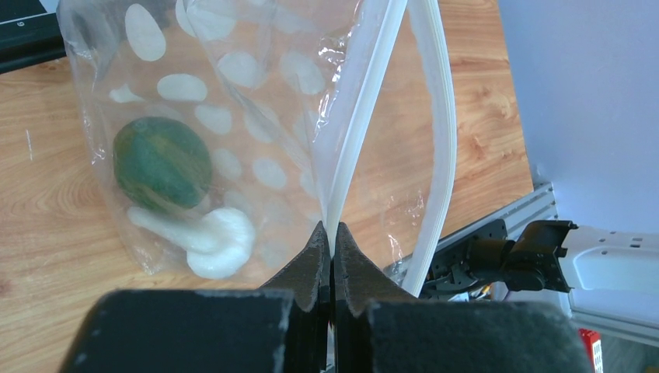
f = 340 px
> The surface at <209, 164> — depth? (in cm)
28.8 centimeters
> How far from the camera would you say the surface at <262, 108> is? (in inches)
11.9 inches
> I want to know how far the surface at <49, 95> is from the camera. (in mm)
256 millimeters
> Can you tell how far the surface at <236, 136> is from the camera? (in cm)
29.7 centimeters
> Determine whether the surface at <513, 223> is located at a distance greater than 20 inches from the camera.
yes
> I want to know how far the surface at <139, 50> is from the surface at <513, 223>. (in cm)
61.6 centimeters
